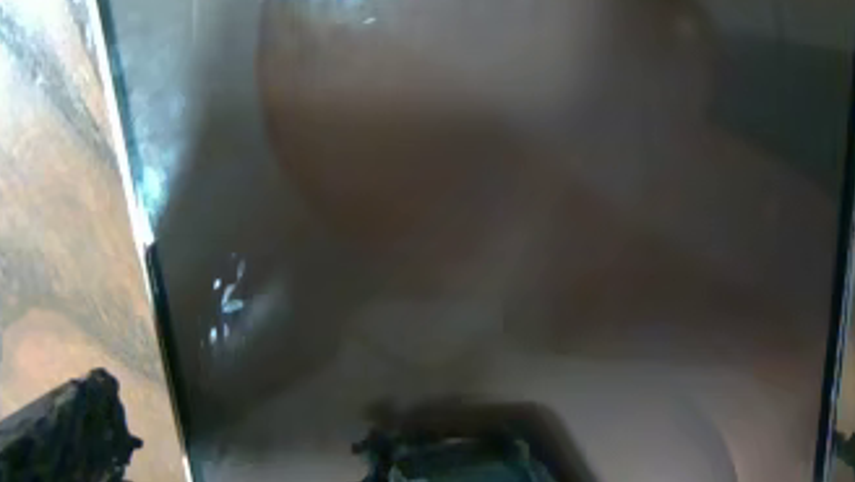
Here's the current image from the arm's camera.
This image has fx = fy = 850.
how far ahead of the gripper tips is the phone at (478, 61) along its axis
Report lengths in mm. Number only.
101
